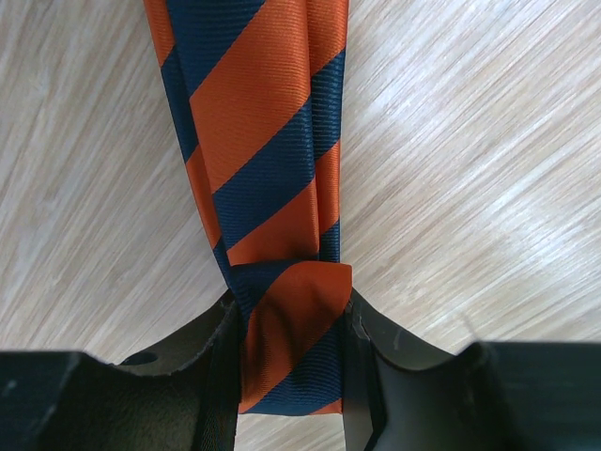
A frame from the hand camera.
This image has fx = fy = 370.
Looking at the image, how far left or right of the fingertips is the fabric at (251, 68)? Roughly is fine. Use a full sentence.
The lateral offset of the fabric from the gripper fingertips is 1cm to the left.
